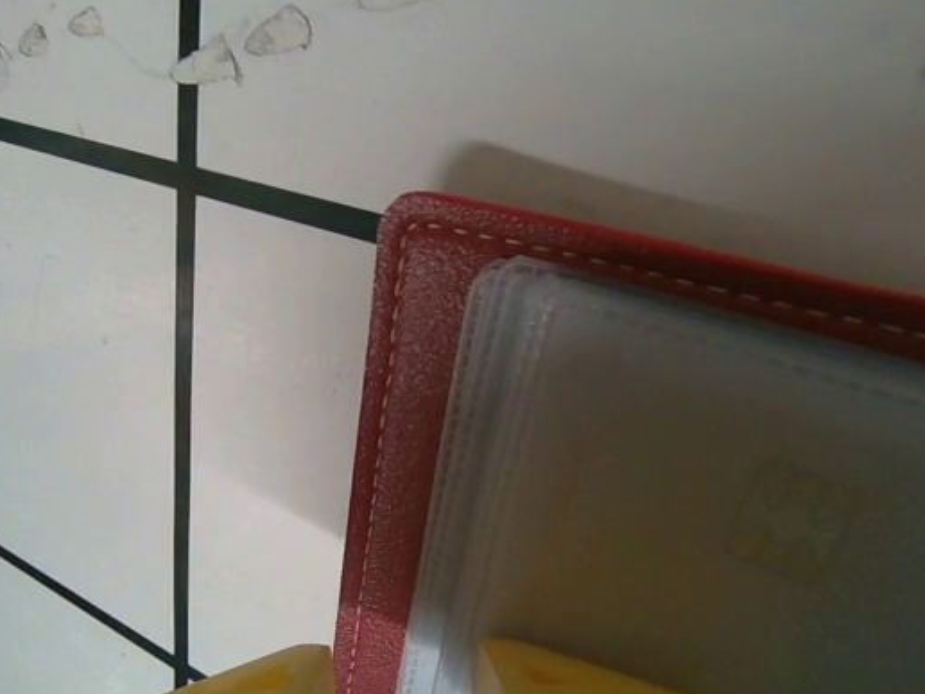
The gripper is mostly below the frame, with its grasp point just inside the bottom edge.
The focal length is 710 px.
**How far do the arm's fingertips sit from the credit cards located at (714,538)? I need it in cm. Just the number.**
4.4

